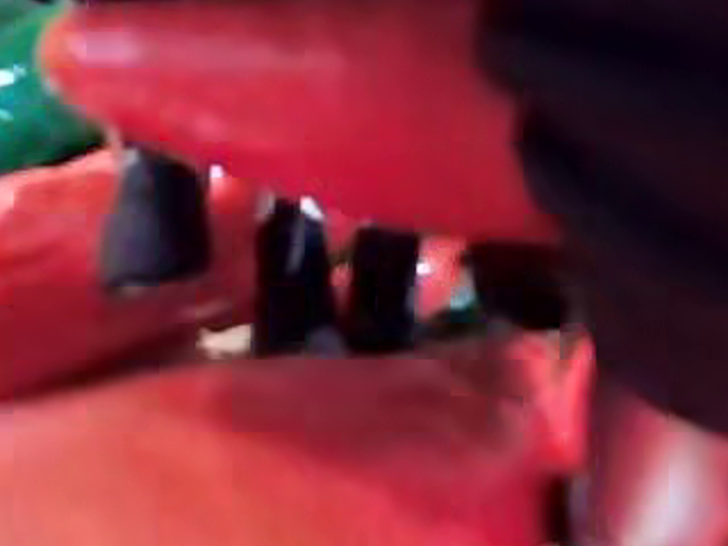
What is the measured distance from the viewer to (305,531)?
0.084 m

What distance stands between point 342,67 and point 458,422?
54 millimetres

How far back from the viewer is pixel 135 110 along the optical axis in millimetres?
81

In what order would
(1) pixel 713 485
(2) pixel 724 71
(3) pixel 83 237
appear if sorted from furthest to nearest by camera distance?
1. (3) pixel 83 237
2. (1) pixel 713 485
3. (2) pixel 724 71

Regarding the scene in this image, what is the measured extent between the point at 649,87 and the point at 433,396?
0.194ft

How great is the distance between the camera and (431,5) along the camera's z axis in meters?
0.064

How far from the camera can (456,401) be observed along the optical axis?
10.1cm

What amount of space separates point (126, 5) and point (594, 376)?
6.9 cm

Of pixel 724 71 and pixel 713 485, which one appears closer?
pixel 724 71

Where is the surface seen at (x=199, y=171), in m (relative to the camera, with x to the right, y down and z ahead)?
(-0.024, -0.015, 0.099)

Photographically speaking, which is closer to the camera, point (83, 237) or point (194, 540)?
point (194, 540)

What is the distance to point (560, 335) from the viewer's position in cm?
11.8

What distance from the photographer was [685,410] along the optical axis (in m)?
0.069

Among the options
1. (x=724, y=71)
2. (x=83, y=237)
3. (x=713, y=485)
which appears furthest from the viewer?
(x=83, y=237)

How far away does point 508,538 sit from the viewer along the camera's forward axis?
0.096 m

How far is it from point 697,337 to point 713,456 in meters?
0.017

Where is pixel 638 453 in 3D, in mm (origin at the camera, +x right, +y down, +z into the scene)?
(29, 19, 75)

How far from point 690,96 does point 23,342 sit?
0.106 m

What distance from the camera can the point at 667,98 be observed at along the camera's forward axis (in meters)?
0.052

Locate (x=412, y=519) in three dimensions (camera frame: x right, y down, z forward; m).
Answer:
(0.006, 0.032, 0.089)

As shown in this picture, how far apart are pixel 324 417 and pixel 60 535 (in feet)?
0.116

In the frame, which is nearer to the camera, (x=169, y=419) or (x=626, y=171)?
(x=626, y=171)

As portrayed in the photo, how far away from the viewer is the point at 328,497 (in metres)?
0.088
